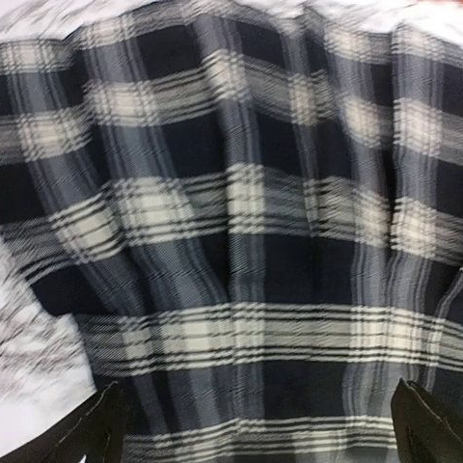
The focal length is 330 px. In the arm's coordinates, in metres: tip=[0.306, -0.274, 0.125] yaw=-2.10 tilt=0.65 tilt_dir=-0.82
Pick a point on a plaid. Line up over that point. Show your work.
Plaid: at (283, 217)
Spot straight below the gripper: (225, 356)
Error right in the image: about 0.035 m
Error up in the image: about 0.085 m
Image right, in the arm's axes = (cos(yaw), sin(yaw)) = (cos(-2.10), sin(-2.10)) = (-0.505, -0.863)
Image up, in the arm's axes = (-sin(yaw), cos(yaw)) = (0.863, -0.505)
Move = error right * image right + error up * image up = 0.035 * (-0.505, -0.863) + 0.085 * (0.863, -0.505) = (0.056, -0.073) m
Goal = tip + move = (0.306, -0.274) + (0.056, -0.073) = (0.362, -0.347) m
Distance to move = sqrt(0.056^2 + (-0.073)^2) = 0.092 m
Already lined up (within 0.02 m)? 0.092 >= 0.02, so no
